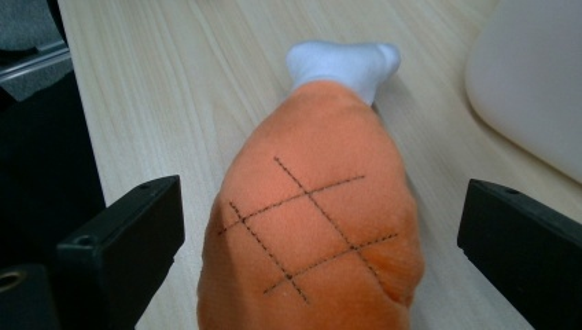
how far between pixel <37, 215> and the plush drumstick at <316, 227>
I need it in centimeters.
About 25.1 cm.
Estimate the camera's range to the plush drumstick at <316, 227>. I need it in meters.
I'd say 0.088 m.
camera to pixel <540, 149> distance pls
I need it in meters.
0.125 m, roughly.
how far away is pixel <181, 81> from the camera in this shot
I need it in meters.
Estimated at 0.170 m.
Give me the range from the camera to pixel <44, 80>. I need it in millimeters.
1203 mm, roughly.
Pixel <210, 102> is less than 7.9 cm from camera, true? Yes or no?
no
